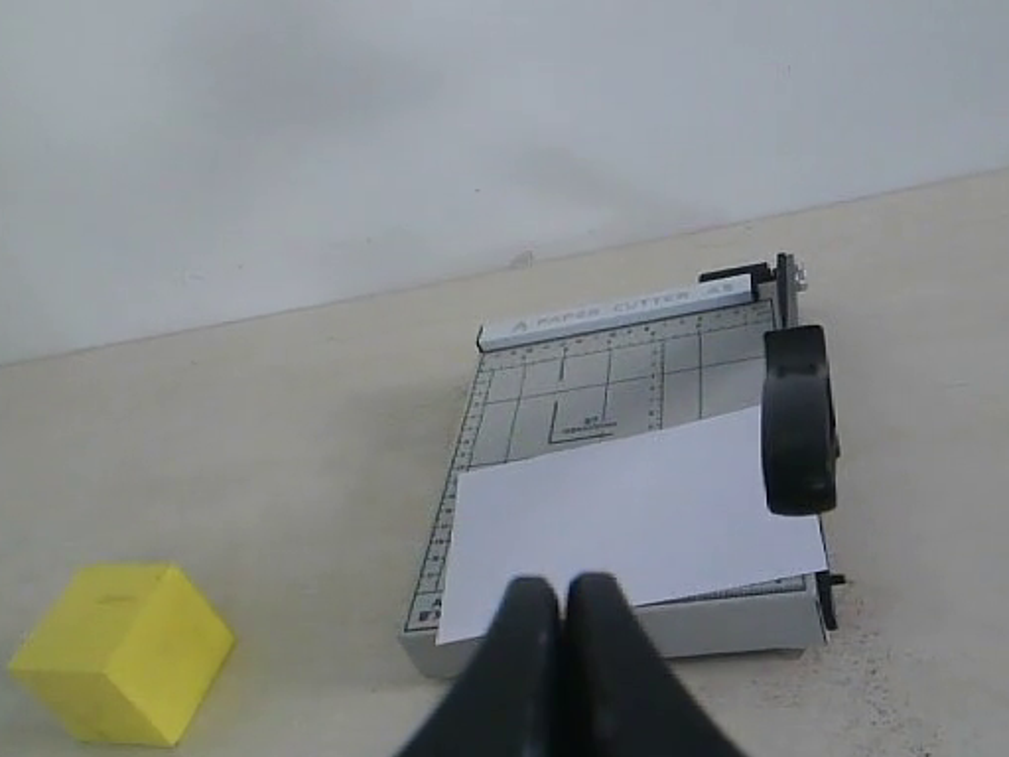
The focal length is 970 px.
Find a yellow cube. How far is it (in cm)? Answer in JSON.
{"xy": [125, 657], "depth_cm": 43.4}
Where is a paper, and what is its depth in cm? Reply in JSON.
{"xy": [663, 513], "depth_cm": 42.7}
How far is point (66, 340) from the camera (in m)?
0.827
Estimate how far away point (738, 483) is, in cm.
42.7
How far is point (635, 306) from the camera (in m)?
0.551
